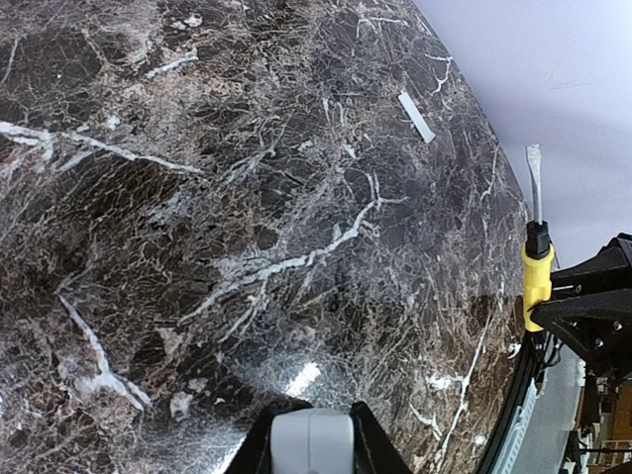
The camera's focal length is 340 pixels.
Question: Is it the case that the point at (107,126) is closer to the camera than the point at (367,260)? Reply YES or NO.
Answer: YES.

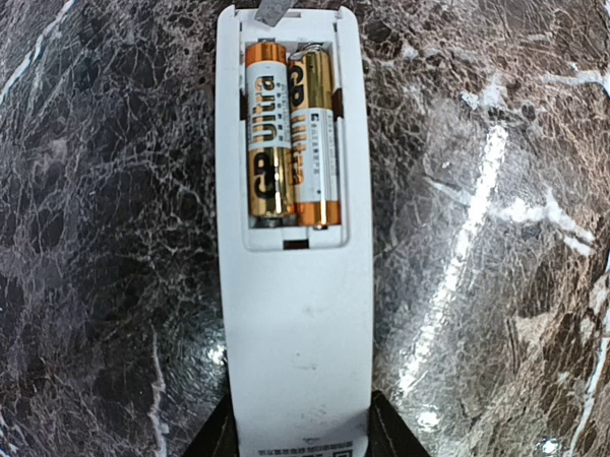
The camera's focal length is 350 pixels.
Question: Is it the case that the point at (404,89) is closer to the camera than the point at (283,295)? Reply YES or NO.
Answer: NO.

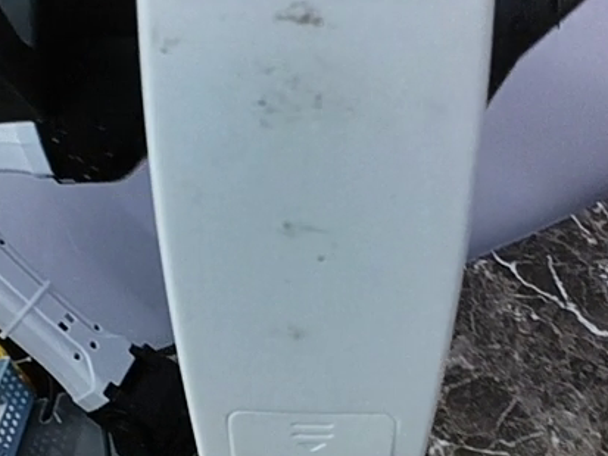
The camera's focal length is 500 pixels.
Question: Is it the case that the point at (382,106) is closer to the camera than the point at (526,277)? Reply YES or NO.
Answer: YES.

